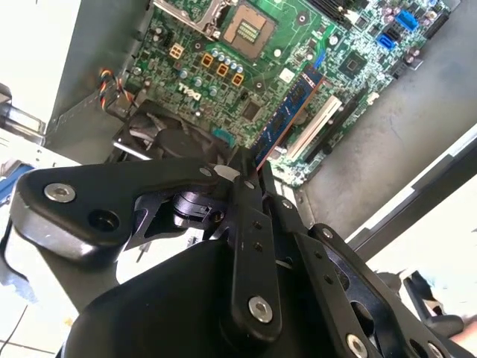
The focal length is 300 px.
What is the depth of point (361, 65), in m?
0.307
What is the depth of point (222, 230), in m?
0.102
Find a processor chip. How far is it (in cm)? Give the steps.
Location: (250, 27)
Opposite edges: (231, 20), (266, 42)
Apparent span = sqrt((266 - 231)^2 + (42 - 20)^2) = 41 px
Real span ≈ 4.0 cm
Depth = focal length * real span / apparent span = 300 * 4.0 / 41 = 29.3 cm
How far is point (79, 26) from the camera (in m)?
0.167
